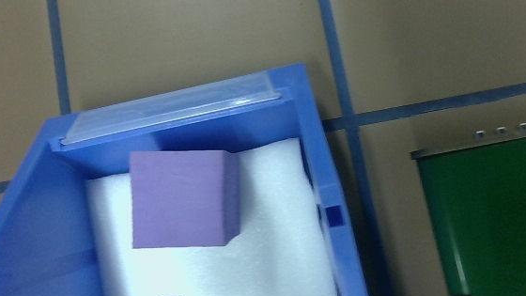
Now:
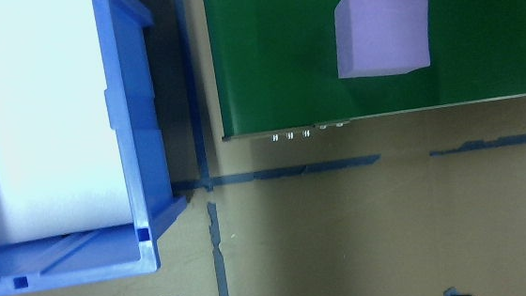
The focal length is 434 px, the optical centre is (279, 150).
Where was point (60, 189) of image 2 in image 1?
out of view
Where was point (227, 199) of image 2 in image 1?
out of view
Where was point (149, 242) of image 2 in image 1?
out of view
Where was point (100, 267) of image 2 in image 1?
out of view
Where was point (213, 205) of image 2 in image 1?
out of view
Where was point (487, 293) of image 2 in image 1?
out of view
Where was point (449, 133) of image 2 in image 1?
out of view
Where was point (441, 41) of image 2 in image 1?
out of view
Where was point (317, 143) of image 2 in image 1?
out of view
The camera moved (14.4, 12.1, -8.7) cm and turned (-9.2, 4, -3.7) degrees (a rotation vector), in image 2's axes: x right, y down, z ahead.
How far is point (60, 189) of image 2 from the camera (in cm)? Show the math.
Same point in image 1: out of view, so can't triangulate
Depth by eye ≈ 40.9 cm
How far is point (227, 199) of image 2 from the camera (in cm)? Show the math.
Same point in image 1: out of view, so can't triangulate
Depth by eye ≈ 45.2 cm
